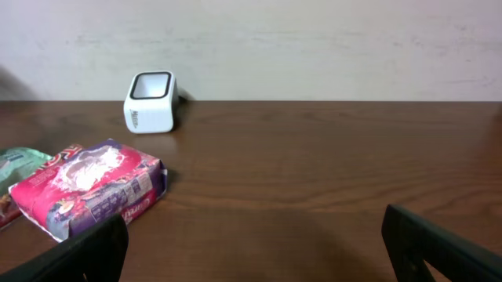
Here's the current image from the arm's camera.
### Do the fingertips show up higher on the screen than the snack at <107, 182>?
no

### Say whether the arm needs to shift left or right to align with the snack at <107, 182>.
left

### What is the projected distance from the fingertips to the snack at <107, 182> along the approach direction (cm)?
~16.3 centimetres

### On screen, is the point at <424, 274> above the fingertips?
no

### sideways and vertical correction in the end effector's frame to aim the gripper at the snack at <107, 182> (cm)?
left: 15.8 centimetres / down: 8.9 centimetres

